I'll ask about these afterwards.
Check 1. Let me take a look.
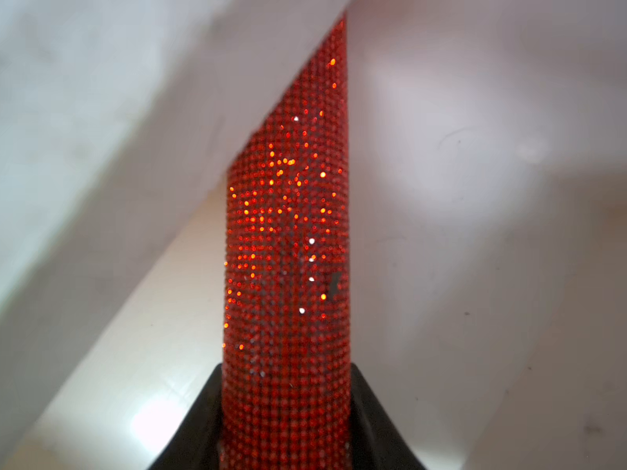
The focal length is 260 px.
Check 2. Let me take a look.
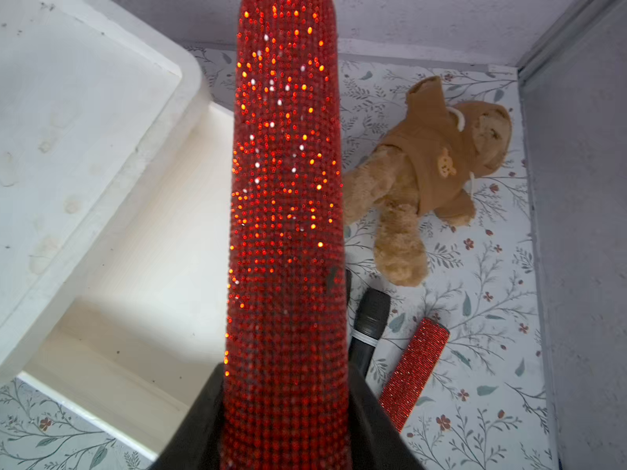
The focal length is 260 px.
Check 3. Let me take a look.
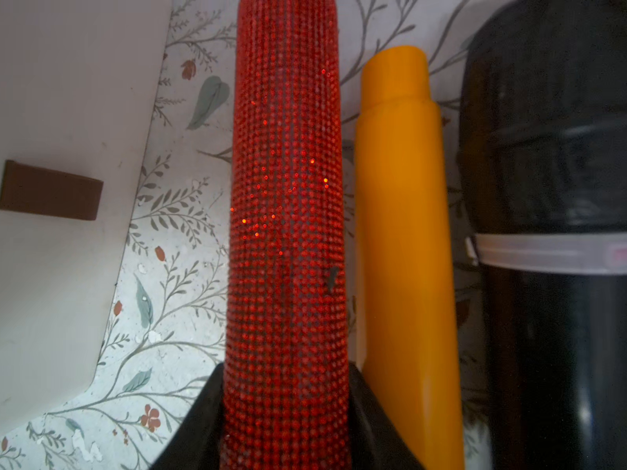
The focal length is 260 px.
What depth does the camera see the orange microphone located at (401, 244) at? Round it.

about 9 cm

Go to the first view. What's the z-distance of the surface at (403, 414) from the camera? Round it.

about 10 cm

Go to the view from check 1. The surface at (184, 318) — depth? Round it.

about 11 cm

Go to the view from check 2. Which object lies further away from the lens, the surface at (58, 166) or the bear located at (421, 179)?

the bear located at (421, 179)

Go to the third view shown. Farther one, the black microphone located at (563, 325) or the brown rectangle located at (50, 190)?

the brown rectangle

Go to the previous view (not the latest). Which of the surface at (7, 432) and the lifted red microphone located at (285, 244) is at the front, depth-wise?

the lifted red microphone located at (285, 244)

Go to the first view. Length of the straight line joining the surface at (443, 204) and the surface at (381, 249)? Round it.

about 3 cm

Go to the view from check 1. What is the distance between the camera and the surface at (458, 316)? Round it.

about 10 cm

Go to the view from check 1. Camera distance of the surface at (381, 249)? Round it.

about 10 cm

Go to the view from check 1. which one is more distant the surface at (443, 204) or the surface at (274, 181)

the surface at (443, 204)

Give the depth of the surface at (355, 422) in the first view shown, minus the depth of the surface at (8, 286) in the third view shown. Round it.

-3 cm

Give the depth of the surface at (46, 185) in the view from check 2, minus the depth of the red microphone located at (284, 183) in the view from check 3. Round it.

10 cm

